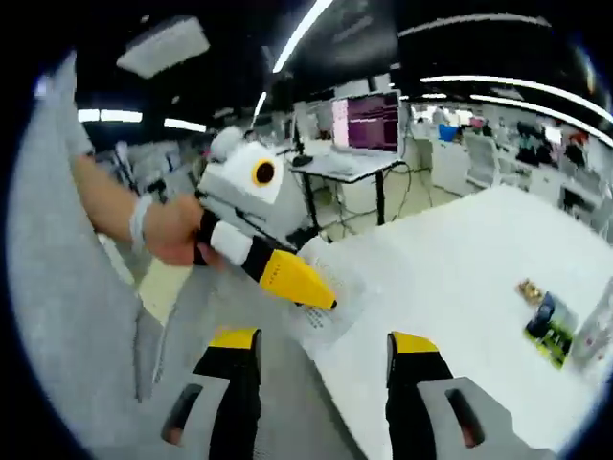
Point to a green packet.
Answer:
(548,326)

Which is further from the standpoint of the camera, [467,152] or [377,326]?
[467,152]

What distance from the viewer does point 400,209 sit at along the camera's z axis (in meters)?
2.24

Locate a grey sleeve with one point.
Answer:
[67, 260]

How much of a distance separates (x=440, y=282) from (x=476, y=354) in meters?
0.16

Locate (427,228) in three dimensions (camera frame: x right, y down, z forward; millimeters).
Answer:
(279, -31, 475)

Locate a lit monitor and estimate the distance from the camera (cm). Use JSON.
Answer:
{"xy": [366, 123], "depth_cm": 61.4}

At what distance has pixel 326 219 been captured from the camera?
7.141 feet

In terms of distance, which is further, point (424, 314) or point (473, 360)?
point (424, 314)

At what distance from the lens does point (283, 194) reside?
1707 millimetres

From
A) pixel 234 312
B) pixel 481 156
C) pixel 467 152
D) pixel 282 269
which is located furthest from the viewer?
pixel 467 152

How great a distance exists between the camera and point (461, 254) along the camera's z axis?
366 millimetres

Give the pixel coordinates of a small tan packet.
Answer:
(531, 290)

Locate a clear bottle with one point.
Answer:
(599, 332)

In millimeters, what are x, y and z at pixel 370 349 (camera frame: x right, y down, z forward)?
(69, 150, 246)

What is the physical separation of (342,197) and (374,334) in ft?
6.08

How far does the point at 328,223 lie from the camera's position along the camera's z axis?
2117mm

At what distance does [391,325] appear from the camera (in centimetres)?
27.2

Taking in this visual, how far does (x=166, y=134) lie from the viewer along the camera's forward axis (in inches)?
136.96

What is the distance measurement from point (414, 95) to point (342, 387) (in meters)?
5.83

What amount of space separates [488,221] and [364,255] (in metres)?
0.42

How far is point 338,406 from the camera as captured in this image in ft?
0.60
